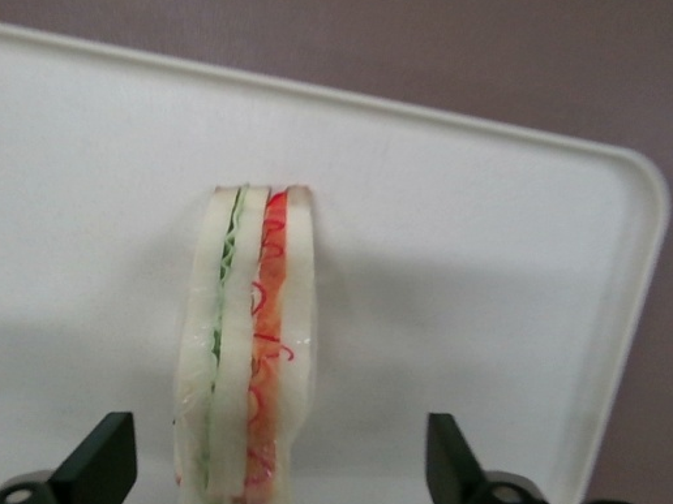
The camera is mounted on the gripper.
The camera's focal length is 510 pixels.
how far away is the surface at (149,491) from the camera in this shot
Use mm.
266 mm
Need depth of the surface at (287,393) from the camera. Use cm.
18.2 cm
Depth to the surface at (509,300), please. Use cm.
26.6 cm
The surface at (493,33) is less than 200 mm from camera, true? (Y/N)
N
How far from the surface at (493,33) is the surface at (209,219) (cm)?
16.0 cm
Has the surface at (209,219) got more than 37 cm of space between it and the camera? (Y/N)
N
